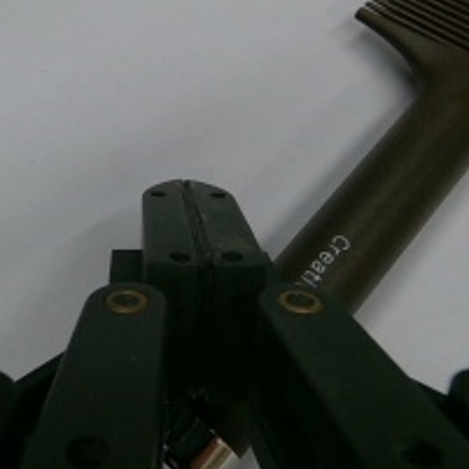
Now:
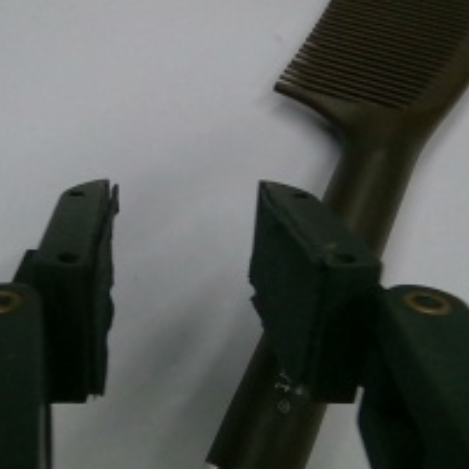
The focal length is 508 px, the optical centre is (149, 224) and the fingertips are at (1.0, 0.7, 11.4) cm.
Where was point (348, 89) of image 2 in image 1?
[444, 31]
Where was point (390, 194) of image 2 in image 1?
[458, 156]
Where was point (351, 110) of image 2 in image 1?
[438, 56]
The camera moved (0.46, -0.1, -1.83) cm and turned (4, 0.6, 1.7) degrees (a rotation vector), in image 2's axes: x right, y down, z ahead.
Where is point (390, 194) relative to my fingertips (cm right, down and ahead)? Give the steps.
Same point in image 1: (458, 156)
Lens distortion: small
Without the rotation = (458, 156) rotated by (-4, -0.6, -1.7) degrees = (447, 183)
Parallax in x = 447 - 390 = 57 px
Pixels from centre = 447 - 149 = 298 px
Depth = (focal length × move right - pixels from centre × move ahead) / parallax = (508 × 0.46 - 298 × (-1.83)) / 57 = (233.68 - (-545.34)) / 57 = 779.02 / 57 = 13.7 cm
Right of the camera = (x - centre x) × depth / focal length = (390 - 149) × 13.7 / 508 = 6.5 cm
Down from the camera = (y - centre y) × depth / focal length = (194 - 224) × 13.7 / 508 = -0.8 cm
From the fingertips = (right, down, depth) - fingertips = (6.5, -0.8, 13.7) - (1.0, 0.7, 11.4) = (5.5, -1.5, 2.3) cm
Would closing now pinch that exact spot? no
